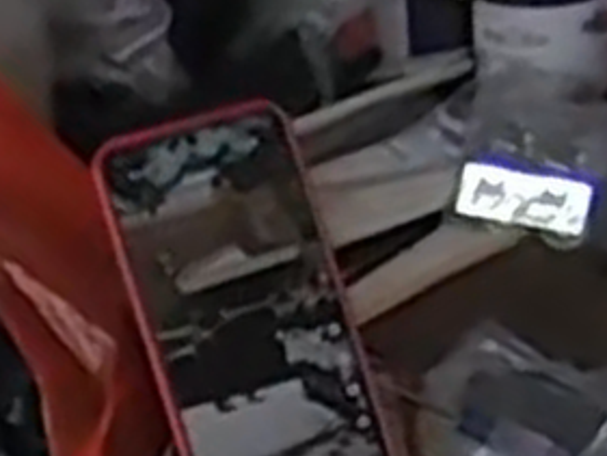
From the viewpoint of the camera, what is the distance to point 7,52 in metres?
0.841

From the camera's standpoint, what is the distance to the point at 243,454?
1.966 ft

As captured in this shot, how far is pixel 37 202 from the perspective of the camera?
63.5cm

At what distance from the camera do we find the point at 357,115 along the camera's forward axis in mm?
929

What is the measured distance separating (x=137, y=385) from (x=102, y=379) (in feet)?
0.042

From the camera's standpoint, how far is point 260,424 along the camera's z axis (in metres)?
0.602

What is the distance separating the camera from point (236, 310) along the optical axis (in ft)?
1.982

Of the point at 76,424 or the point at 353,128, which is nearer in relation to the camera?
the point at 76,424

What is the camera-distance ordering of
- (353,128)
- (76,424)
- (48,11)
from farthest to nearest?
(353,128) → (48,11) → (76,424)

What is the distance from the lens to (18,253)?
61.2 centimetres

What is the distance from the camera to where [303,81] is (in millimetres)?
917

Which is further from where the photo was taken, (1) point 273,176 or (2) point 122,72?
(2) point 122,72

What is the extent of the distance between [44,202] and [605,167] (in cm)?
35.5

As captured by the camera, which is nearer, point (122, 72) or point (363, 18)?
point (122, 72)

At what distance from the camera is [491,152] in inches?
34.59

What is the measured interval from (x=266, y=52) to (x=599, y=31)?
0.207 m

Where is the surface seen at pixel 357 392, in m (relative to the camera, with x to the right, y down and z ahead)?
(0.020, 0.062, 0.610)

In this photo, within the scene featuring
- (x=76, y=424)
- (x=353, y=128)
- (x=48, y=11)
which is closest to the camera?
(x=76, y=424)

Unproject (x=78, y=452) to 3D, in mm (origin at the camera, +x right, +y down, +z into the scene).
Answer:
(-79, 79, 575)

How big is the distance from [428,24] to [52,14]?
0.251m

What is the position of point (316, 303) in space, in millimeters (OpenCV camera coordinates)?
(5, 28, 609)

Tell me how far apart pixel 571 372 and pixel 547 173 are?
0.661ft

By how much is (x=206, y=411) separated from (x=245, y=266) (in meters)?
0.056
